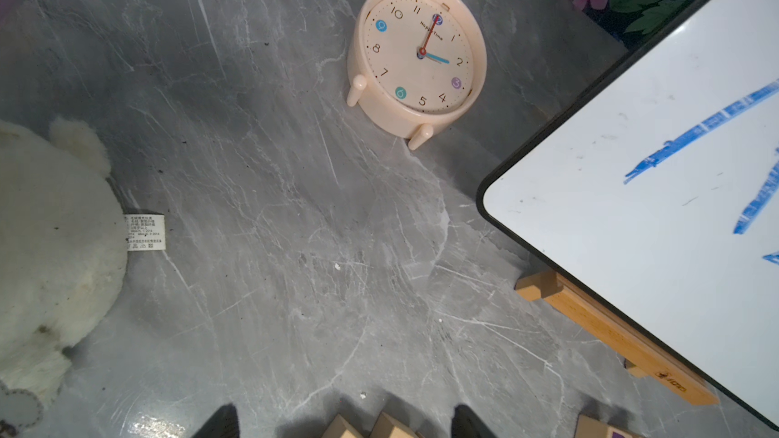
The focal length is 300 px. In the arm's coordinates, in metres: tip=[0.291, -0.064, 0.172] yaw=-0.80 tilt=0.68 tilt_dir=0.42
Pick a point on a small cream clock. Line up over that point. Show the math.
Small cream clock: at (417, 50)
Going straight down, the gripper lands at: (297, 346)
Offset right in the image ≈ 0.094 m
Offset up in the image ≈ 0.239 m
Image right, in the arm's axes = (cos(yaw), sin(yaw)) = (cos(-0.80), sin(-0.80)) = (0.697, -0.717)
Image up, in the arm's axes = (-sin(yaw), cos(yaw)) = (0.717, 0.697)
Move = offset right × image right + offset up × image up = 0.094 × (0.697, -0.717) + 0.239 × (0.717, 0.697) = (0.237, 0.099) m
Goal = tip + move = (0.291, -0.064) + (0.237, 0.099) = (0.528, 0.035) m
Length of the move = √(0.237² + 0.099²) = 0.257 m
Lined up before the move (within 0.02 m)? 0.257 ≥ 0.02, so no
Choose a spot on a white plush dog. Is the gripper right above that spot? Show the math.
White plush dog: at (23, 205)
Going straight down, the gripper lands at: (297, 346)
Offset right in the image ≈ -0.133 m
Offset up in the image ≈ 0.074 m
Image right, in the arm's axes = (cos(yaw), sin(yaw)) = (cos(-0.80), sin(-0.80)) = (0.697, -0.717)
Image up, in the arm's axes = (-sin(yaw), cos(yaw)) = (0.717, 0.697)
Move = offset right × image right + offset up × image up = -0.133 × (0.697, -0.717) + 0.074 × (0.717, 0.697) = (-0.040, 0.147) m
Goal = tip + move = (0.291, -0.064) + (-0.040, 0.147) = (0.251, 0.083) m
Length of the move = √((-0.040)² + 0.147²) = 0.152 m
Lined up (within 0.02 m)? 0.152 ≥ 0.02, so no
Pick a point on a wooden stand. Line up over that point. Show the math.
Wooden stand: at (547, 286)
Going straight down, the gripper lands at: (297, 346)
Offset right in the image ≈ 0.205 m
Offset up in the image ≈ 0.045 m
Image right, in the arm's axes = (cos(yaw), sin(yaw)) = (cos(-0.80), sin(-0.80)) = (0.697, -0.717)
Image up, in the arm's axes = (-sin(yaw), cos(yaw)) = (0.717, 0.697)
Move = offset right × image right + offset up × image up = 0.205 × (0.697, -0.717) + 0.045 × (0.717, 0.697) = (0.175, -0.116) m
Goal = tip + move = (0.291, -0.064) + (0.175, -0.116) = (0.466, -0.180) m
Length of the move = √(0.175² + (-0.116)²) = 0.210 m
Lined up before the move (within 0.02 m)? 0.210 ≥ 0.02, so no
